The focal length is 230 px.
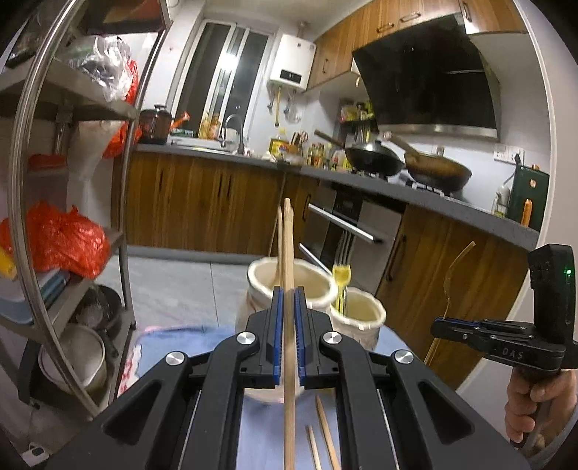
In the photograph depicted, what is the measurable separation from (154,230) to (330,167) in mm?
1393

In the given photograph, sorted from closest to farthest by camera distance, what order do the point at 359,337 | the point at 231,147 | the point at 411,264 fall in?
1. the point at 359,337
2. the point at 411,264
3. the point at 231,147

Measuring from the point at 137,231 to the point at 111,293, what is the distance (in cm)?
74.5

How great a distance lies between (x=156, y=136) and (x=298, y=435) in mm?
1691

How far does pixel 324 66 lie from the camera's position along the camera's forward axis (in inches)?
58.39

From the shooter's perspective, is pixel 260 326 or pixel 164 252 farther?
pixel 164 252

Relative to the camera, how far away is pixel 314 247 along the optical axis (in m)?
1.106

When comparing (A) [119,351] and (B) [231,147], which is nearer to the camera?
(A) [119,351]

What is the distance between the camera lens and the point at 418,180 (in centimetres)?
83.3

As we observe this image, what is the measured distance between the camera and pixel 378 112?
4.284 ft

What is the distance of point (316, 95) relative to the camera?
1.771m

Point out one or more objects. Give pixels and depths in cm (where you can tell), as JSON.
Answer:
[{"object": "larger white ceramic holder", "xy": [260, 289], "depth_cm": 17.6}, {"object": "metal shelf rack", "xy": [123, 234], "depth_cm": 66.3}, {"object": "oven", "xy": [345, 226], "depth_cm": 82.2}, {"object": "smaller white holder", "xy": [364, 315], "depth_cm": 26.5}, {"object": "wooden chopstick", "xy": [288, 256]}, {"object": "gold utensil", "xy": [341, 282]}]

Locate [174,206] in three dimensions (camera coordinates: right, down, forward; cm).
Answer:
(-75.1, -18.9, 136.2)

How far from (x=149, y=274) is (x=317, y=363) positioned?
147.5cm

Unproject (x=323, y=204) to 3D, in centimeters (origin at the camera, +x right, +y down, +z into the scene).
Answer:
(16.5, -14.3, 107.0)

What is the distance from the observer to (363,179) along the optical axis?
0.772 metres

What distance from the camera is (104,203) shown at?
108.7 cm

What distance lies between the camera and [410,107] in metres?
1.044
